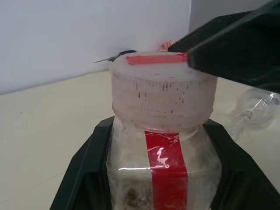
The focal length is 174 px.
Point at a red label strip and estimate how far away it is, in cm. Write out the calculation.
Position in the image: (166, 164)
Edges: (150, 172), (186, 168)
Apparent size = sqrt((186 - 150)**2 + (172 - 168)**2) = 36 px
Physical size ~ 1.2 cm
Depth = focal length * physical size / apparent size = 174 * 1.2 / 36 = 5.8 cm
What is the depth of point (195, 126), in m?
0.064
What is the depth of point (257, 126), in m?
0.306
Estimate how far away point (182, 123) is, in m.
0.062
